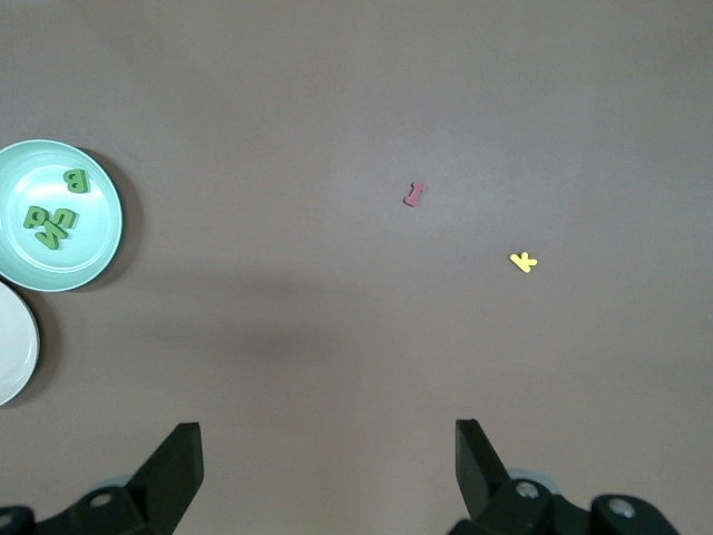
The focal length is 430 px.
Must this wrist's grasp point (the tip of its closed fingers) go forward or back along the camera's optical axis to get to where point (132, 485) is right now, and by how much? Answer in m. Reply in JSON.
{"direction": "back", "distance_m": 0.050}

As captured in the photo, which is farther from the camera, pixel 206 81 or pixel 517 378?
pixel 517 378

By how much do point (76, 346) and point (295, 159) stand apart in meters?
0.406

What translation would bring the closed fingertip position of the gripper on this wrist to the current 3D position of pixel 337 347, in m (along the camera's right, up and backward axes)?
(-0.020, -0.050, -0.442)

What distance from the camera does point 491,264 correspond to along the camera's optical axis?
595mm

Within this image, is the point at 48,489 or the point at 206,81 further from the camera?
the point at 48,489

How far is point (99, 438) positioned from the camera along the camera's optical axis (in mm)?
618

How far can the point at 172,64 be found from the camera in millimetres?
566

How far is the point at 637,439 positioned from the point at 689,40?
55.4 cm

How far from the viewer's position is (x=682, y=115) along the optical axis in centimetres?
57.5

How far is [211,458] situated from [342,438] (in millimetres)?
193

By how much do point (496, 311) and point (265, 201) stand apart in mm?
353

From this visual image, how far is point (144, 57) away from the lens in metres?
0.565

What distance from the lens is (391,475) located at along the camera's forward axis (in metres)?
0.625

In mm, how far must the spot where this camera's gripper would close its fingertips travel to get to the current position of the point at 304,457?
510

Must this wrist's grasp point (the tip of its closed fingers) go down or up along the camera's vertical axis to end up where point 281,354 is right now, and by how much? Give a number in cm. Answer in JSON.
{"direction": "down", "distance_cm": 6.1}

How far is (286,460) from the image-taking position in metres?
0.622

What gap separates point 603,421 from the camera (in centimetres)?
61.9

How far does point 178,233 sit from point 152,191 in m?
0.067

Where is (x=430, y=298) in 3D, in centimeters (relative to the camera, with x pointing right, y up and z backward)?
(10.0, -4.0, -60.0)

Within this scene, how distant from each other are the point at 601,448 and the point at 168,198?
70.9cm

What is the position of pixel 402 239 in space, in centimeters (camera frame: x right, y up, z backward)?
(6.0, 4.1, -59.1)

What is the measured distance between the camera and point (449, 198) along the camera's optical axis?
586 mm

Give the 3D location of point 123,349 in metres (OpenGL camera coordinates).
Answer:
(-0.333, -0.113, -0.604)
